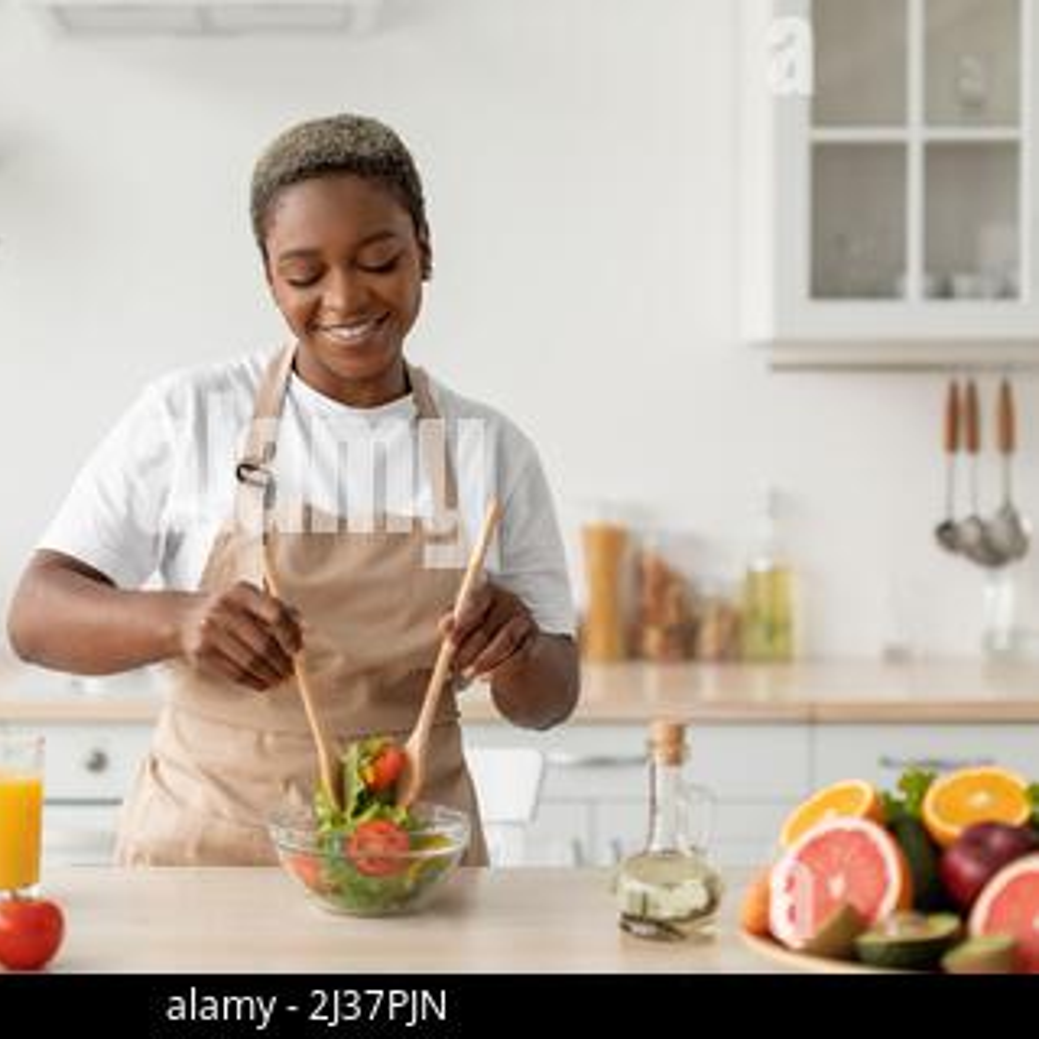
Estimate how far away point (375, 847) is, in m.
1.902
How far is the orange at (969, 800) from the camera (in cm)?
181.1
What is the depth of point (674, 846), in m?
1.841
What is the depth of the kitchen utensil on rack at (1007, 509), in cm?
394.9
